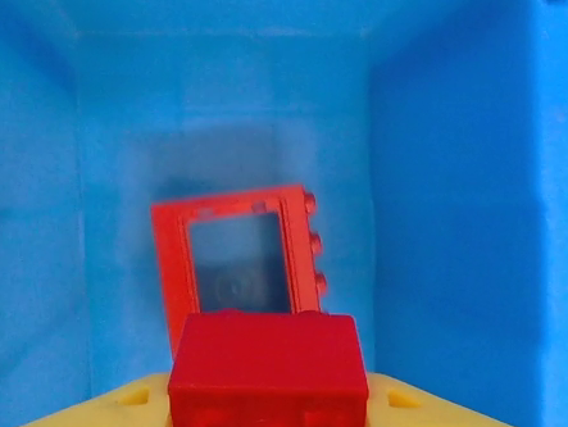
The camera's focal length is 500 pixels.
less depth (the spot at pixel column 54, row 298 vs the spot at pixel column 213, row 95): the spot at pixel column 54, row 298
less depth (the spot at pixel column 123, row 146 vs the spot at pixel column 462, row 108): the spot at pixel column 462, row 108
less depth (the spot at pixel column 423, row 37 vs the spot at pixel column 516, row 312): the spot at pixel column 516, row 312
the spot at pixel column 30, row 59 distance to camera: 145 millimetres
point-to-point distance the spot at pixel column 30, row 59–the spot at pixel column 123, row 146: 63 millimetres
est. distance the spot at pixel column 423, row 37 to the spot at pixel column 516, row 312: 95 millimetres
